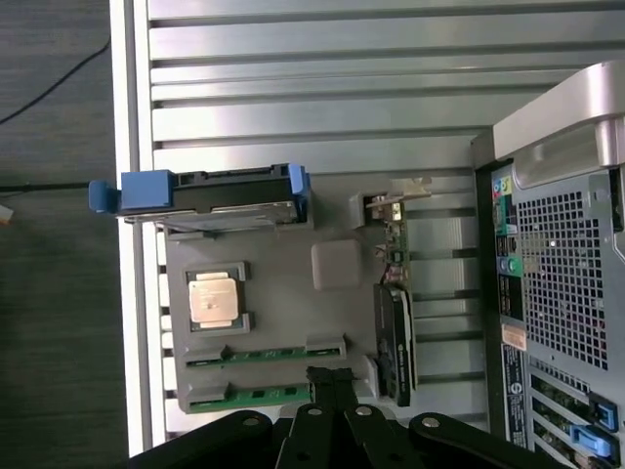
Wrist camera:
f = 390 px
How much is the distance from pixel 144,32 to pixel 178,399, in cm? Reply in plain English. 35.6 centimeters or so.
I wonder if pixel 235,109 is further away from the camera than pixel 72,89. Yes or no? No
distance from camera to pixel 453,35, in cm? Reply in plain English. It's roughly 37.7 centimeters from the lens.
How far into the scene is pixel 122,375, counting from the camera, in cm? Reply in plain English. Estimated at 119.7 centimeters.
please estimate depth for pixel 510,404
Report lengths in cm. Reply in plain English. 35.3 centimeters, roughly.
Find the distance between pixel 144,32 and the camera. Report lengths in cm. Reply in plain English. 37.4 centimeters.
Is pixel 178,399 in excess of 66 centimeters from the lens? Yes or no? No
